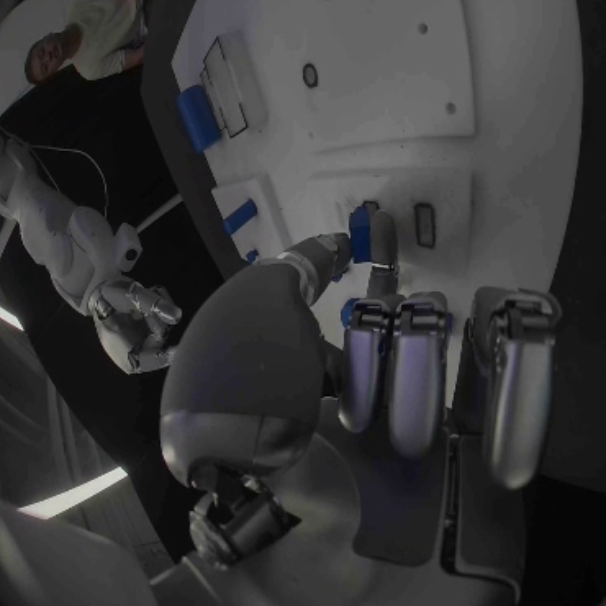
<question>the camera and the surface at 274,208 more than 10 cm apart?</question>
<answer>yes</answer>
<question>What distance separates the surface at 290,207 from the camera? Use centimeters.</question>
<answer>About 21.6 cm from the camera.</answer>
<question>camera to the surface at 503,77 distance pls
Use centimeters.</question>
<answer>Estimated at 4.6 cm.</answer>
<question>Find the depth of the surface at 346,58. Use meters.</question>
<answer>It's 0.085 m away.</answer>
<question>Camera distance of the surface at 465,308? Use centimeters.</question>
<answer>Looks like 12.9 cm.</answer>
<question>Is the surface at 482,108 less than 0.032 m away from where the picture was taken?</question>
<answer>no</answer>
